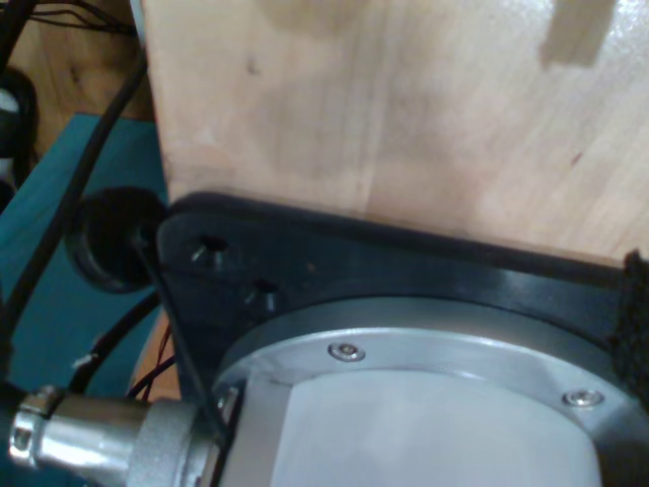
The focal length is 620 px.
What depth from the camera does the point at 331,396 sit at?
13.9cm

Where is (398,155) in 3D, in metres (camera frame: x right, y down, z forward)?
(0.013, -0.016, 0.107)

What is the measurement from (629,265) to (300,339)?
6.9 cm

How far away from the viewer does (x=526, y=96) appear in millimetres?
95

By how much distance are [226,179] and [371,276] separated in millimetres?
35

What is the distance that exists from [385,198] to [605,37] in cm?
4.5

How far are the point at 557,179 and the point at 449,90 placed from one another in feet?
0.085

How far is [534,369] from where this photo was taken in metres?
0.135

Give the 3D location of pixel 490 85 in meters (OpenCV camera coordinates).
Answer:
(0.025, -0.024, 0.094)

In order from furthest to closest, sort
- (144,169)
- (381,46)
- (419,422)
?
(144,169), (419,422), (381,46)

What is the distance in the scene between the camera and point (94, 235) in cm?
12.9

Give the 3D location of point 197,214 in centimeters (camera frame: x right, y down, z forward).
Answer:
(-2.4, -0.6, 12.0)

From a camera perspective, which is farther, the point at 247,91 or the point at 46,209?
the point at 46,209

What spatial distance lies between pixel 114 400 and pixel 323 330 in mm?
60

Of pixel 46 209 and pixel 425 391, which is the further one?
pixel 46 209

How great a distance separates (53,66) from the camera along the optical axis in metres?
1.150

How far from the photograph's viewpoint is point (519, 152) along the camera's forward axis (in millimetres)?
103

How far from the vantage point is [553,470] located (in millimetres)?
130

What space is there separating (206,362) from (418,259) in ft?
0.226

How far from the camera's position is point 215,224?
0.121m

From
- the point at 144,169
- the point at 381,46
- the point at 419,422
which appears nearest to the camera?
the point at 381,46

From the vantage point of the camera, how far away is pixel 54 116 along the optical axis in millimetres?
1241
